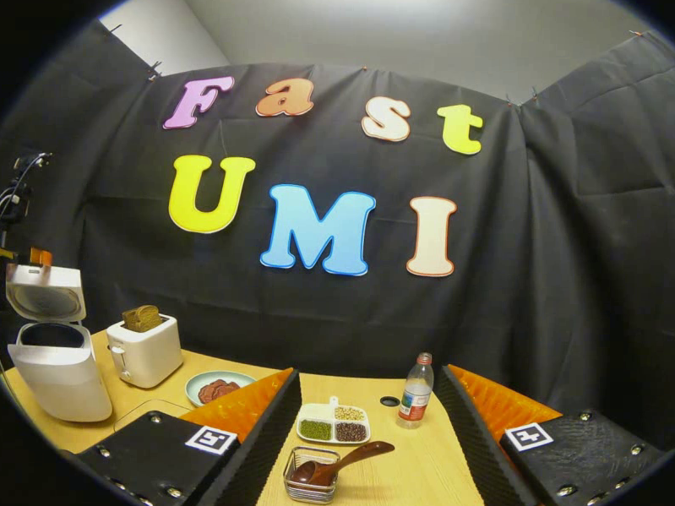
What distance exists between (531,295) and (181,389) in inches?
40.89

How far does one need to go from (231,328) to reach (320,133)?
2.734ft

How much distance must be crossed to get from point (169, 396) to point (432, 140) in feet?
4.097

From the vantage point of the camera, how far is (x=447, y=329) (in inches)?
32.91

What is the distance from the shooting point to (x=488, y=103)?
3.096ft

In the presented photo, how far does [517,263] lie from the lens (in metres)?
0.765

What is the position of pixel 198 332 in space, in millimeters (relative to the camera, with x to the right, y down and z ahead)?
(-504, 314, 845)

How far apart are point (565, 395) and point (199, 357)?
1.119 m

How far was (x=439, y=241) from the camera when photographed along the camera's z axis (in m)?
0.855

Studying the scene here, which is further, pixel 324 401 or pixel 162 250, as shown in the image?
pixel 162 250

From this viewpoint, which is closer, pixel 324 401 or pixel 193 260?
pixel 324 401

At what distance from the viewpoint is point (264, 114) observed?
35.74 inches

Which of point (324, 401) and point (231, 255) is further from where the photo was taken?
point (231, 255)

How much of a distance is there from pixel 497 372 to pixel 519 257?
44.9 centimetres

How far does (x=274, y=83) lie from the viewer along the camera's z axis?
3.028 feet

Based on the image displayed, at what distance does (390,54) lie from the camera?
1.154m

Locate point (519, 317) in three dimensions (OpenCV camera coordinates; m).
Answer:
(0.568, 0.232, 0.697)

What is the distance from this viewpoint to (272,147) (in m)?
0.894

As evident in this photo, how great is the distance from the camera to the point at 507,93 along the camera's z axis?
102.7cm

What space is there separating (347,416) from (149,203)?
3.383ft

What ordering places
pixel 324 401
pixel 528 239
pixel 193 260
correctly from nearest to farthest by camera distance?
pixel 324 401, pixel 528 239, pixel 193 260

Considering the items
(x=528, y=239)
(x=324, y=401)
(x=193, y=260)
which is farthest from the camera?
(x=193, y=260)

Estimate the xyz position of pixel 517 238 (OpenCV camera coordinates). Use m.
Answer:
(0.609, -0.059, 0.779)
